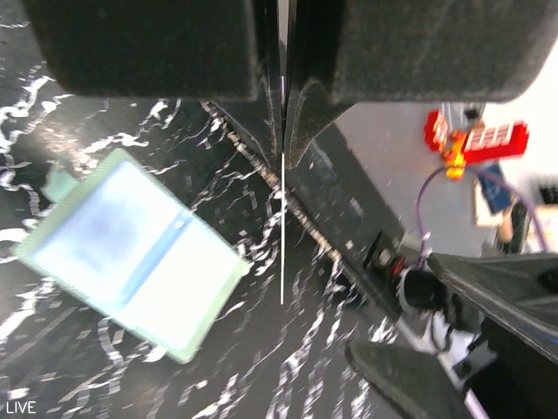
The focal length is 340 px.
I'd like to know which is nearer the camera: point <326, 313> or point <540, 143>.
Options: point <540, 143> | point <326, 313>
point <326, 313>
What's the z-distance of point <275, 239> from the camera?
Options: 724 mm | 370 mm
370 mm
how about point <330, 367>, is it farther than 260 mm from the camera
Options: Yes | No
Yes
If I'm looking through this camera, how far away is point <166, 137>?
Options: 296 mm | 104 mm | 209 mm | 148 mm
296 mm
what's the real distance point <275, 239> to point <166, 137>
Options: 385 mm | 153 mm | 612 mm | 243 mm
153 mm
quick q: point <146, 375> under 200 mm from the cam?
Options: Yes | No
No
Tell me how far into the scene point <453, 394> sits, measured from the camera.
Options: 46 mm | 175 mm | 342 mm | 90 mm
175 mm
